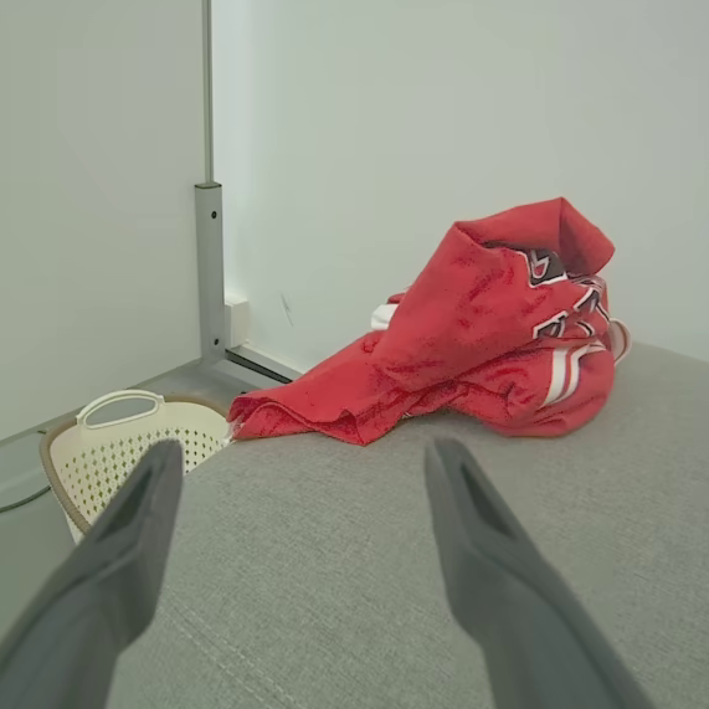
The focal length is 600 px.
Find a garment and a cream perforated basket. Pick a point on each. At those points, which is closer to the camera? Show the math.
Garment: pixel (497, 343), depth ≈ 35.2 cm
Cream perforated basket: pixel (93, 451), depth ≈ 80.3 cm
Comparison: 35.2 < 80.3
Closer to the camera: garment
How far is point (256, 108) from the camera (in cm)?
94.8
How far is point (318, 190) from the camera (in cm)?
92.1
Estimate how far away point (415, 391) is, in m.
0.38
